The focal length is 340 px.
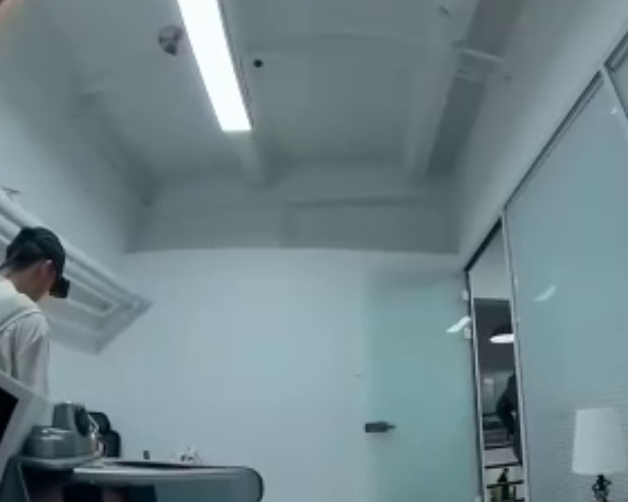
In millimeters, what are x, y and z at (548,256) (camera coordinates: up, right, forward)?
(23, 1079, 1354)

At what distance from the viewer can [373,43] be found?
2407 millimetres

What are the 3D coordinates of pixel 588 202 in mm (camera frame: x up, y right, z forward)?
(259, 1044, 1070)

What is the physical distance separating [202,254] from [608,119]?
10.284ft

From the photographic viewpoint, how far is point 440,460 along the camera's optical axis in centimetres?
212.0

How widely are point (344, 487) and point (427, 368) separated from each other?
113.7 cm

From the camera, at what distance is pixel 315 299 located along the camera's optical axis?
9.509ft

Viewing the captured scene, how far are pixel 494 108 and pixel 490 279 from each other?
53.23 inches

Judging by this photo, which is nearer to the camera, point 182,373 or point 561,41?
point 561,41

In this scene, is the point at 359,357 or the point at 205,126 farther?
the point at 205,126

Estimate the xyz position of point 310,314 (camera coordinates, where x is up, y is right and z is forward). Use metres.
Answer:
(-0.512, -0.040, 2.836)

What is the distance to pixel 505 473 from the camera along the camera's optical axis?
81.35 inches

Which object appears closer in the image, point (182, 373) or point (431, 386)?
point (431, 386)

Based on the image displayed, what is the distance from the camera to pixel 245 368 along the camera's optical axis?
2.721m

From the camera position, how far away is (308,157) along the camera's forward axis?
3.569m

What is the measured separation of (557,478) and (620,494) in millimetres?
449

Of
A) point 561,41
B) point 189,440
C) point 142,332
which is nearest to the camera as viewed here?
point 561,41

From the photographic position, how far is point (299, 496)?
87.20 inches

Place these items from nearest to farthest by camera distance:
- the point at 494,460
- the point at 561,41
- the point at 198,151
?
the point at 561,41
the point at 494,460
the point at 198,151

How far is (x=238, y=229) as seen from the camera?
132.26 inches

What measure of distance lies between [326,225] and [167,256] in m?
1.481

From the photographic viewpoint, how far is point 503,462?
2.096m

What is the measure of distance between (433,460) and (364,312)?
52.17 inches
